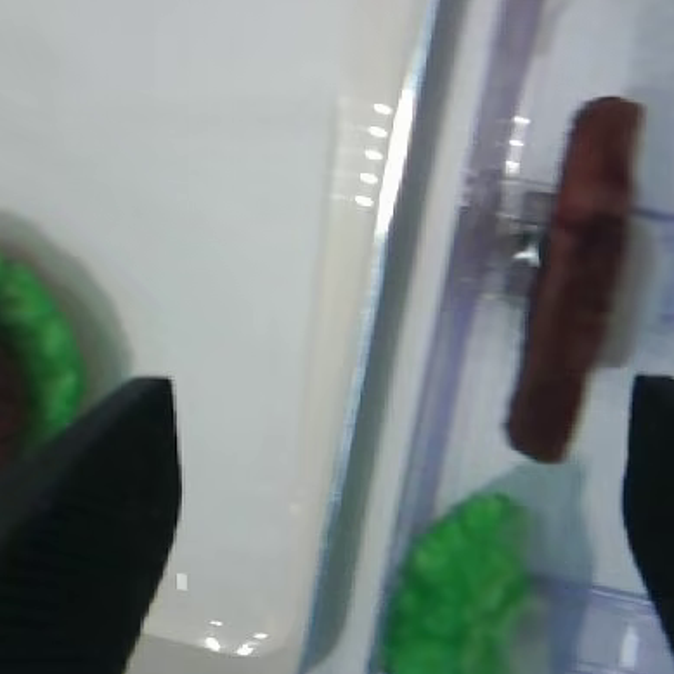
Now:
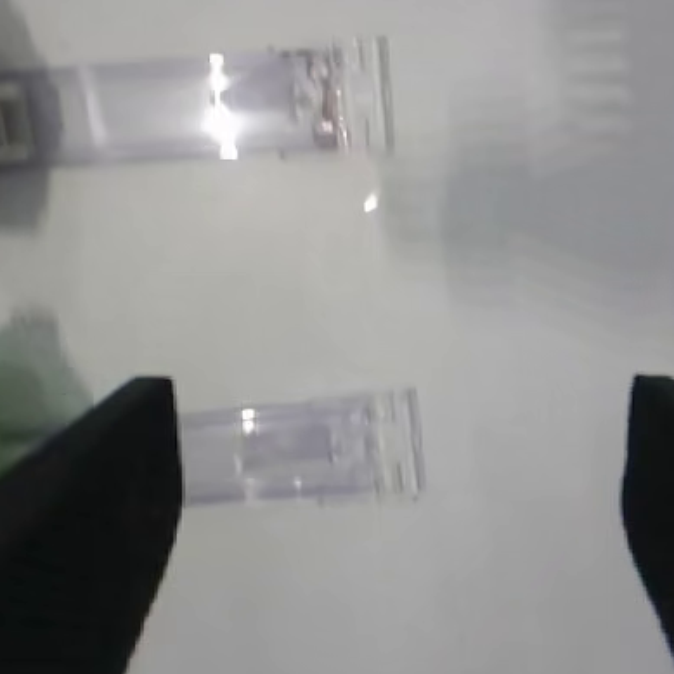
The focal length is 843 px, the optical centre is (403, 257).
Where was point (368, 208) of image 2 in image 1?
out of view
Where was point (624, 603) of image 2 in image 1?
out of view
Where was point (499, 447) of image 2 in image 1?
out of view
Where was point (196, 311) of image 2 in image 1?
out of view
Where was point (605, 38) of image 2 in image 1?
out of view
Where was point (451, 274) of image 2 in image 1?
out of view
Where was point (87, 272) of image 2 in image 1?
hidden
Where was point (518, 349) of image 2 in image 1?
out of view
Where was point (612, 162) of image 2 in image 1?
out of view
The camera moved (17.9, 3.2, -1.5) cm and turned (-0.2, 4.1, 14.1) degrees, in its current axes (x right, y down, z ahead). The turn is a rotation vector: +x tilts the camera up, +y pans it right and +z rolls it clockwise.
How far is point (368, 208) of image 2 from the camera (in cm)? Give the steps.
Same point in image 1: out of view, so can't triangulate
Depth: about 28.4 cm
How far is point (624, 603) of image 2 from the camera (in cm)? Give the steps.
Same point in image 1: out of view, so can't triangulate
Depth: about 30.7 cm
